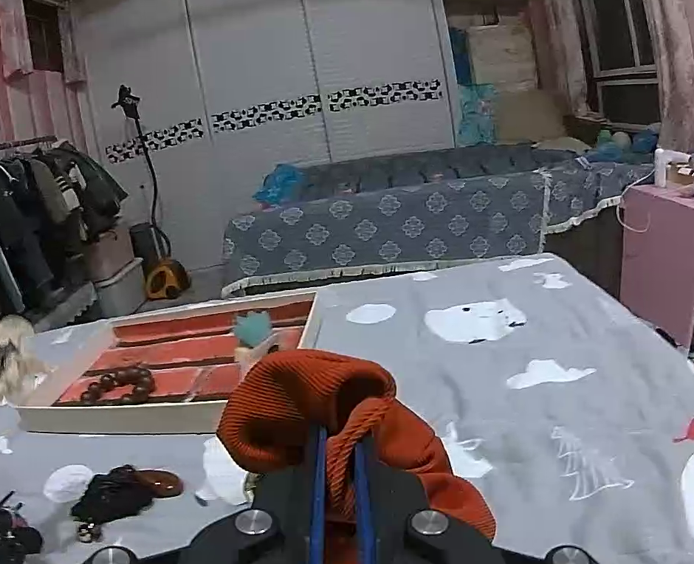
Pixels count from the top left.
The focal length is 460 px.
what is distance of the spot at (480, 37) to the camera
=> 3.37 metres
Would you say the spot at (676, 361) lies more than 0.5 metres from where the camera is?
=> no
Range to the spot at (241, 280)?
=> 1.72 metres
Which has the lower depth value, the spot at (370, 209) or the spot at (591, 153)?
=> the spot at (370, 209)
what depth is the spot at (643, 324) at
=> 0.40 metres
